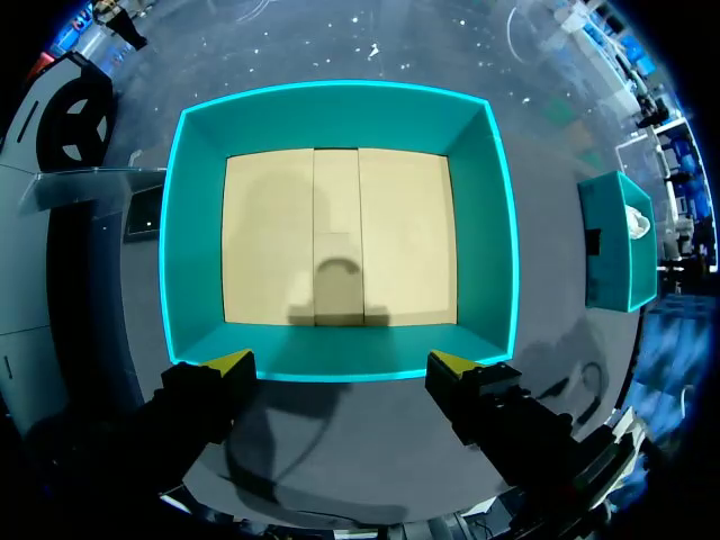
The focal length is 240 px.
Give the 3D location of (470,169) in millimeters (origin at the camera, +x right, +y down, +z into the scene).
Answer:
(161, -132, 269)

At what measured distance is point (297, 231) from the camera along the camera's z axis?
328 millimetres

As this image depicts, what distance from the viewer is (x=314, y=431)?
338 mm

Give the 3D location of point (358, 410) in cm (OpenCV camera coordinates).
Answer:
(1.3, 23.2, 34.0)

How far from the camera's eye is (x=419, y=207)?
333 mm

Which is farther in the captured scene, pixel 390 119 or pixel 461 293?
pixel 461 293

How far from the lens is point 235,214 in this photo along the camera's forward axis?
32.5 cm

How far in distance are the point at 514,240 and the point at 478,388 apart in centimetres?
20.0

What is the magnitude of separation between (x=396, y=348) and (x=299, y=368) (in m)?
0.108

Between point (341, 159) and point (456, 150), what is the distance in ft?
0.572

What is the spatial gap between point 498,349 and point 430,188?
0.805ft

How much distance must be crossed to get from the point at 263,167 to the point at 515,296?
1.229ft

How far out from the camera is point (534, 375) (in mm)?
349

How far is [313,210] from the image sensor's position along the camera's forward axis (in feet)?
1.077

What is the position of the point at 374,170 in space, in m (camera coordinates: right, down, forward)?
(0.035, -0.144, 0.330)

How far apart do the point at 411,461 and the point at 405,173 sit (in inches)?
20.70

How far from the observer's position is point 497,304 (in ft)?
0.756

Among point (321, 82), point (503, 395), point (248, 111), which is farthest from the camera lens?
point (248, 111)

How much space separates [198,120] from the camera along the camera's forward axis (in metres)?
0.214

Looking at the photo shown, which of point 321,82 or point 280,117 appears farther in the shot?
point 280,117

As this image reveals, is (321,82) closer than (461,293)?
Yes

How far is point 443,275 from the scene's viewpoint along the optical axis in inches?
13.20

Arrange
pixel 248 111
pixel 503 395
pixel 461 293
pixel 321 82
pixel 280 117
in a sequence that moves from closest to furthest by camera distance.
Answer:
1. pixel 503 395
2. pixel 321 82
3. pixel 248 111
4. pixel 280 117
5. pixel 461 293
